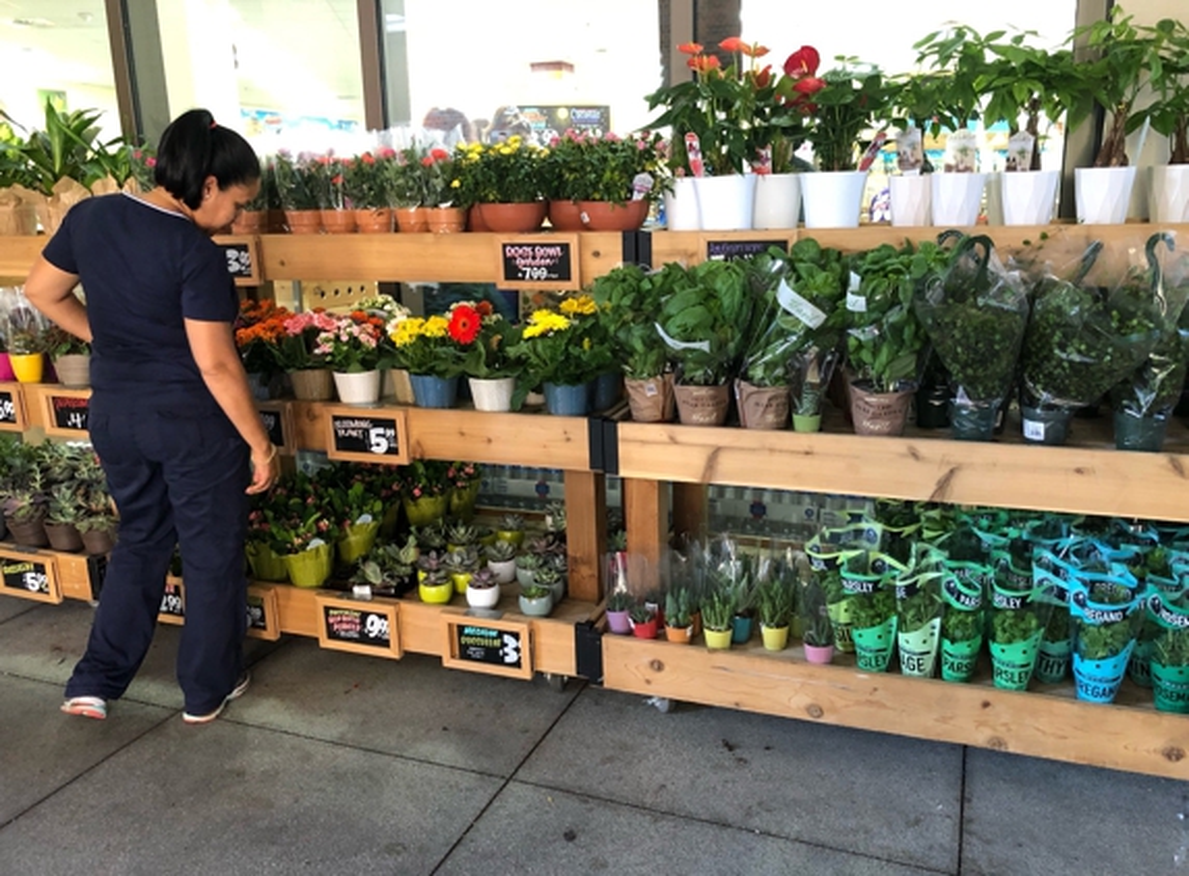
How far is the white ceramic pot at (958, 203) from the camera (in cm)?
243.8
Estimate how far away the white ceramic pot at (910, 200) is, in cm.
249.2
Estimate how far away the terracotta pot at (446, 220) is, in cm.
288.9
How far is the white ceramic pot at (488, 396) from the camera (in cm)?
272.7
